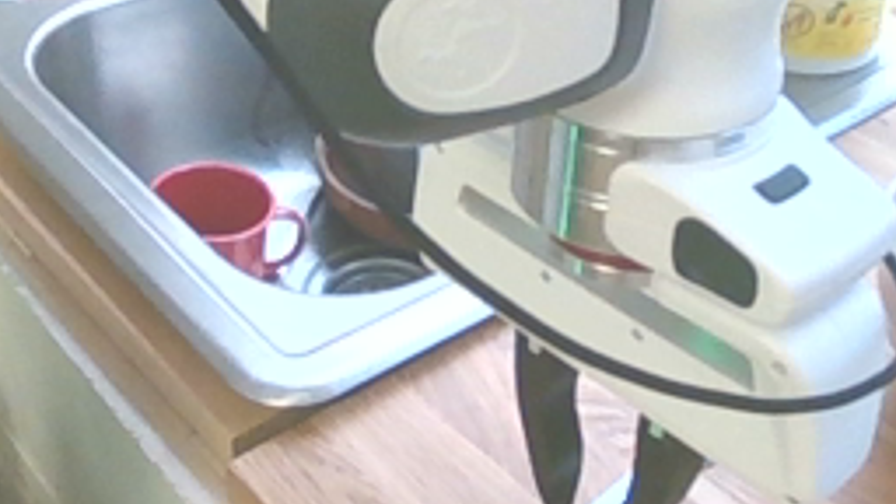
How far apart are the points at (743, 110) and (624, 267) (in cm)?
7.1
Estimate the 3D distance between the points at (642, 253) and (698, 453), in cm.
9.7
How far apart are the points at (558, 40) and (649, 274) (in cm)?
12.5
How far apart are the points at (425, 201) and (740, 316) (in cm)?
16.6
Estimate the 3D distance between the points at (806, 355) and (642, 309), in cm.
7.3
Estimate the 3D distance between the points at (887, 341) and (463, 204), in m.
0.169
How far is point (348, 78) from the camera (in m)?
0.373
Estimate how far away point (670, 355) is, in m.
0.475
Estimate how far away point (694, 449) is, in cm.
49.4
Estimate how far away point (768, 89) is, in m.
0.434
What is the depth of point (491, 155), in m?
0.517
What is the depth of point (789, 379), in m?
0.425
